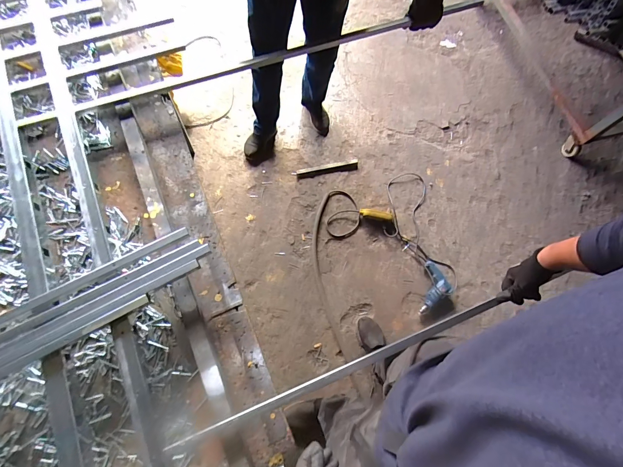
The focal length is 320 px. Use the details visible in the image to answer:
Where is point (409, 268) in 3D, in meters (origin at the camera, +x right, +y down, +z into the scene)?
(0.478, 0.173, 1.581)

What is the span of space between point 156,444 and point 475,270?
4.892 ft

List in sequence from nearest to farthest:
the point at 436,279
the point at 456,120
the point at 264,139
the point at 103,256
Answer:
the point at 103,256 → the point at 436,279 → the point at 264,139 → the point at 456,120

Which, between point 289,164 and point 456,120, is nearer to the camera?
point 289,164

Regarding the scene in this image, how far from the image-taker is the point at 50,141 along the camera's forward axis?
3.087 ft

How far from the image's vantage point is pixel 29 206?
783mm

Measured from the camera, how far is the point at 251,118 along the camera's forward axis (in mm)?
1813

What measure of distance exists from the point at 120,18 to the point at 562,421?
1517 millimetres

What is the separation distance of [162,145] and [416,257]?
48.14 inches

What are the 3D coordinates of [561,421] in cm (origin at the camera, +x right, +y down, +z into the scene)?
(15.6, 11.7, 20.2)

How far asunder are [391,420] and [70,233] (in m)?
0.884

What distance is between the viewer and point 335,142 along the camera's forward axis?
5.893ft

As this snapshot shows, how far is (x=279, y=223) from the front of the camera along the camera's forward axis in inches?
63.65

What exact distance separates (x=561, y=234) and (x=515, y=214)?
0.252m

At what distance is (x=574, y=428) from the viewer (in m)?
0.191

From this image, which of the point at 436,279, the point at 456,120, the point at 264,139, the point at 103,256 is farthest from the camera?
the point at 456,120

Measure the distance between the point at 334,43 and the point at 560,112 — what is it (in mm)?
1765

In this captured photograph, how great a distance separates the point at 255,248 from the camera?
157.6 cm

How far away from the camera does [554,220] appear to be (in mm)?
1714

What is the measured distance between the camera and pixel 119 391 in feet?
2.415

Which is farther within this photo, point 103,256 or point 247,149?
point 247,149

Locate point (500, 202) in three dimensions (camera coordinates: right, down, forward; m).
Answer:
(1.020, -0.166, 1.746)

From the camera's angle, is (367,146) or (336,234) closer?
(336,234)
